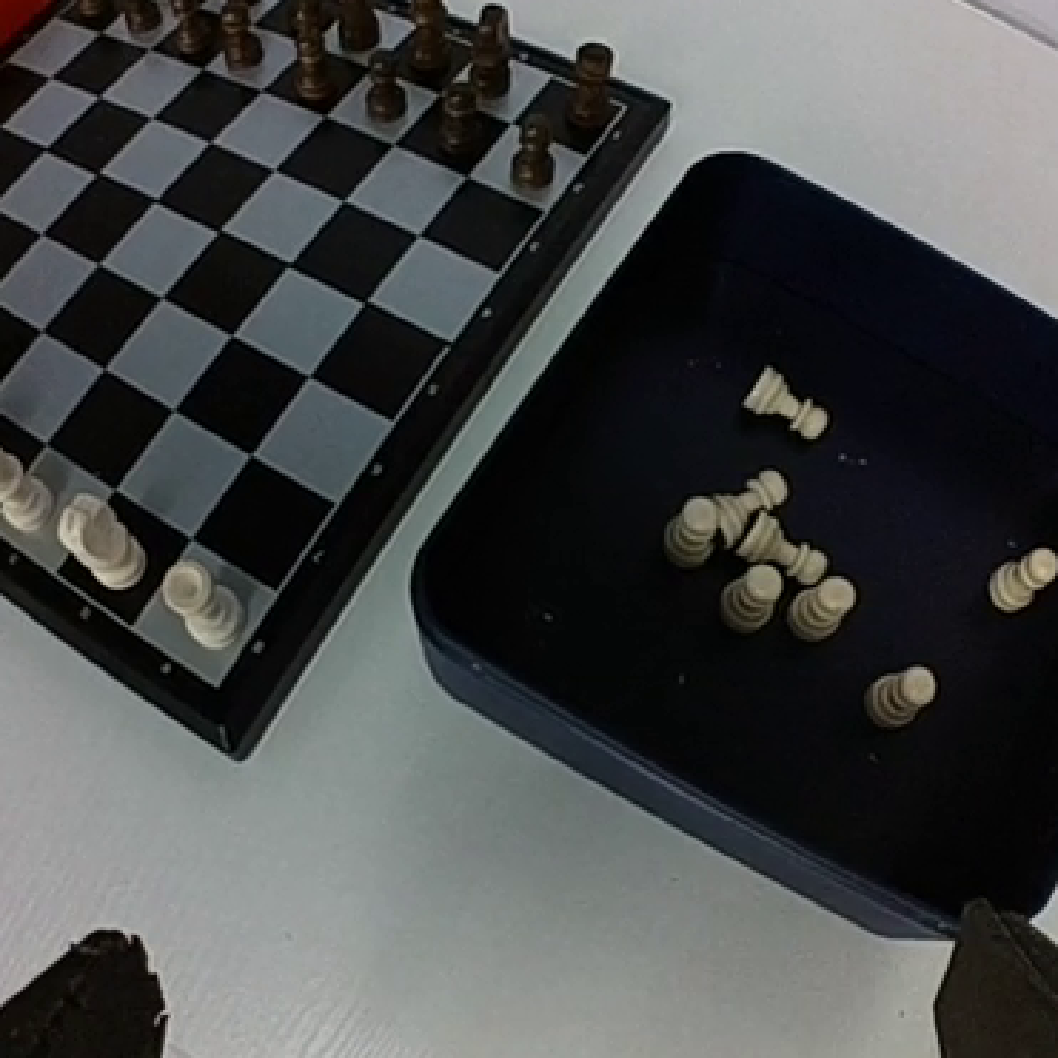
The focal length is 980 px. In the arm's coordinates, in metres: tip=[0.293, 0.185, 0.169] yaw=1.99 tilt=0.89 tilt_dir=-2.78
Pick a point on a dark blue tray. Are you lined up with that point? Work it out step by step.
Dark blue tray: at (990, 437)
Going straight down, the gripper lands at: (511, 946)
Offset right in the picture ≈ 0.170 m
Offset up in the picture ≈ 0.160 m
Picture right, in the arm's axes = (cos(yaw), sin(yaw)) = (cos(1.99), sin(1.99)) = (-0.407, 0.913)
Picture up, in the arm's axes = (-sin(yaw), cos(yaw)) = (-0.913, -0.407)
Move = offset right · picture right + offset up · picture up = 0.170 · (-0.407, 0.913) + 0.160 · (-0.913, -0.407) = (-0.215, 0.090) m
Goal = tip + move = (0.293, 0.185) + (-0.215, 0.090) = (0.078, 0.275) m
Length of the move = √((-0.215)² + 0.090²) = 0.233 m
Lined up (within 0.02 m)? 0.233 ≥ 0.02, so no
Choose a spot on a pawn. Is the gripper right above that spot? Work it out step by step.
Pawn: at (751, 600)
Going straight down, the gripper lands at: (511, 946)
Offset right in the picture ≈ 0.067 m
Offset up in the picture ≈ 0.094 m
Picture right, in the arm's axes = (cos(yaw), sin(yaw)) = (cos(1.99), sin(1.99)) = (-0.407, 0.913)
Picture up, in the arm's axes = (-sin(yaw), cos(yaw)) = (-0.913, -0.407)
Move = offset right · picture right + offset up · picture up = 0.067 · (-0.407, 0.913) + 0.094 · (-0.913, -0.407) = (-0.113, 0.023) m
Goal = tip + move = (0.293, 0.185) + (-0.113, 0.023) = (0.180, 0.208) m
Length of the move = √((-0.113)² + 0.023²) = 0.115 m
Lined up (within 0.02 m)? 0.115 ≥ 0.02, so no
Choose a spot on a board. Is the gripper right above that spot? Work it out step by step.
Board: at (223, 300)
Going straight down, the gripper lands at: (511, 946)
Offset right in the picture ≈ -0.097 m
Offset up in the picture ≈ 0.198 m
Picture right, in the arm's axes = (cos(yaw), sin(yaw)) = (cos(1.99), sin(1.99)) = (-0.407, 0.913)
Picture up, in the arm's axes = (-sin(yaw), cos(yaw)) = (-0.913, -0.407)
Move = offset right · picture right + offset up · picture up = -0.097 · (-0.407, 0.913) + 0.198 · (-0.913, -0.407) = (-0.141, -0.169) m
Goal = tip + move = (0.293, 0.185) + (-0.141, -0.169) = (0.152, 0.016) m
Length of the move = √((-0.141)² + (-0.169)²) = 0.220 m
Lined up (within 0.02 m)? 0.220 ≥ 0.02, so no
